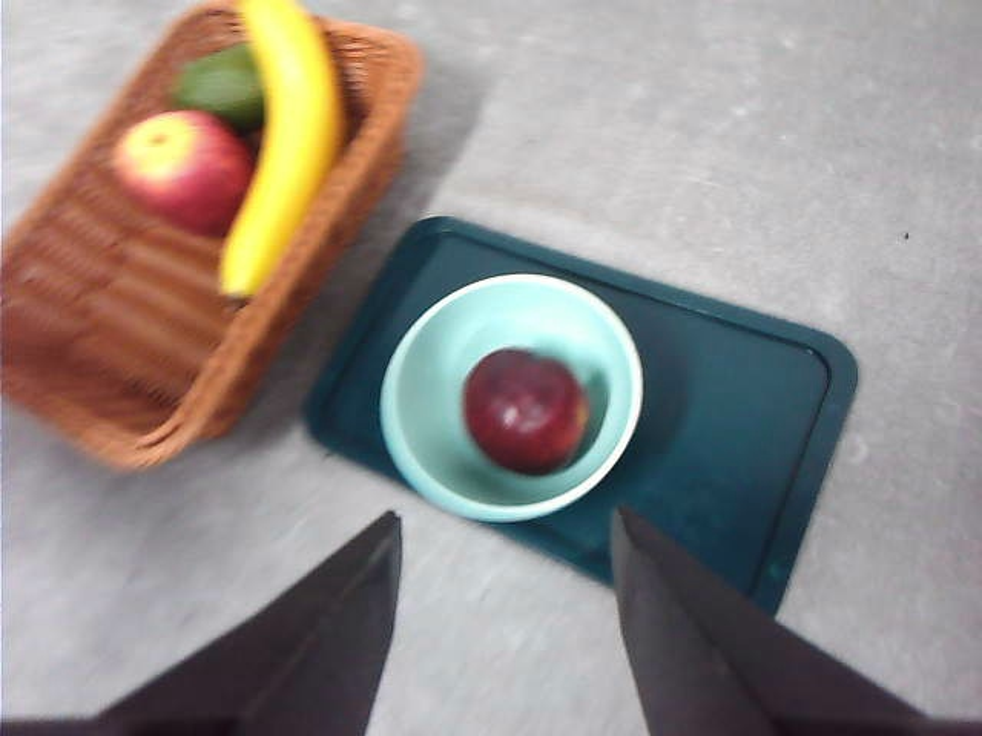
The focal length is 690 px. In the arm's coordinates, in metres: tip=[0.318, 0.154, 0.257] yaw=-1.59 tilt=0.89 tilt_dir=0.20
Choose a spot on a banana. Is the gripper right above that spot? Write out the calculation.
Banana: pixel (286, 137)
Where the gripper would land: (625, 660)
Error right in the picture: about -0.168 m
Error up in the picture: about 0.278 m
Picture right, in the arm's axes = (cos(yaw), sin(yaw)) = (cos(-1.59), sin(-1.59)) = (-0.019, -1.000)
Picture up, in the arm's axes = (-sin(yaw), cos(yaw)) = (1.000, -0.019)
Move = error right * picture right + error up * picture up = -0.168 * (-0.019, -1.000) + 0.278 * (1.000, -0.019) = (0.281, 0.163) m
New position = tip + move = (0.318, 0.154) + (0.281, 0.163) = (0.599, 0.317) m
Length of the move = sqrt(0.281^2 + 0.163^2) = 0.325 m
Lined up (within 0.02 m)? 0.325 >= 0.02, so no
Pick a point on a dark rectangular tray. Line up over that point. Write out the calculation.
Dark rectangular tray: pixel (737, 446)
Where the gripper would land: (625, 660)
Error right in the picture: about 0.063 m
Error up in the picture: about 0.096 m
Picture right, in the arm's axes = (cos(yaw), sin(yaw)) = (cos(-1.59), sin(-1.59)) = (-0.019, -1.000)
Picture up, in the arm's axes = (-sin(yaw), cos(yaw)) = (1.000, -0.019)
Move = error right * picture right + error up * picture up = 0.063 * (-0.019, -1.000) + 0.096 * (1.000, -0.019) = (0.095, -0.065) m
New position = tip + move = (0.318, 0.154) + (0.095, -0.065) = (0.413, 0.089) m
Length of the move = sqrt(0.095^2 + (-0.065)^2) = 0.115 m
Lined up before the move (within 0.02 m)? 0.115 >= 0.02, so no
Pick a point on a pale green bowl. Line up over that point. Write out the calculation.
Pale green bowl: pixel (421, 422)
Where the gripper would land: (625, 660)
Error right in the picture: about -0.088 m
Error up in the picture: about 0.105 m
Picture right, in the arm's axes = (cos(yaw), sin(yaw)) = (cos(-1.59), sin(-1.59)) = (-0.019, -1.000)
Picture up, in the arm's axes = (-sin(yaw), cos(yaw)) = (1.000, -0.019)
Move = error right * picture right + error up * picture up = -0.088 * (-0.019, -1.000) + 0.105 * (1.000, -0.019) = (0.107, 0.086) m
New position = tip + move = (0.318, 0.154) + (0.107, 0.086) = (0.425, 0.240) m
Length of the move = sqrt(0.107^2 + 0.086^2) = 0.137 m
Lined up before the move (within 0.02 m)? 0.137 >= 0.02, so no
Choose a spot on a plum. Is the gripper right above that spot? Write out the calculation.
Plum: pixel (527, 410)
Where the gripper would land: (625, 660)
Error right in the picture: about -0.031 m
Error up in the picture: about 0.098 m
Picture right, in the arm's axes = (cos(yaw), sin(yaw)) = (cos(-1.59), sin(-1.59)) = (-0.019, -1.000)
Picture up, in the arm's axes = (-sin(yaw), cos(yaw)) = (1.000, -0.019)
Move = error right * picture right + error up * picture up = -0.031 * (-0.019, -1.000) + 0.098 * (1.000, -0.019) = (0.099, 0.029) m
New position = tip + move = (0.318, 0.154) + (0.099, 0.029) = (0.417, 0.183) m
Length of the move = sqrt(0.099^2 + 0.029^2) = 0.103 m
Lined up (within 0.02 m)? 0.103 >= 0.02, so no
